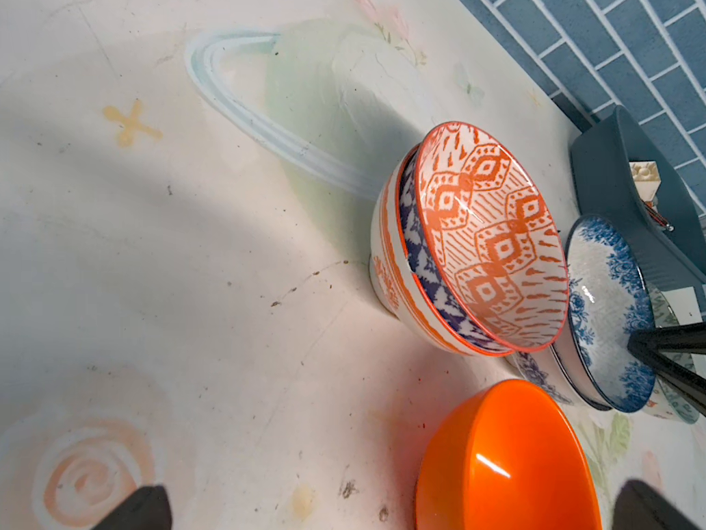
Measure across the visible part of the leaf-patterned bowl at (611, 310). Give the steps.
Physical size ≈ 13.0 cm
Edges: (608, 223), (614, 407)
Size in the image = sqrt((614 - 608)^2 + (407 - 223)^2) = 184 px
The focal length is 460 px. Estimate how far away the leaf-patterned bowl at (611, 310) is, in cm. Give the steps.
Distance = focal length * physical size / size in the image = 460 * 13.0 / 184 = 32.5 cm
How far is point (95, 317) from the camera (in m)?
0.169
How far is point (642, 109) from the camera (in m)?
0.671
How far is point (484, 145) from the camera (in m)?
0.266
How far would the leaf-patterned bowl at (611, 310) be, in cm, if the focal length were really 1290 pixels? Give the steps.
Distance = focal length * physical size / size in the image = 1290 * 13.0 / 184 = 91.1 cm
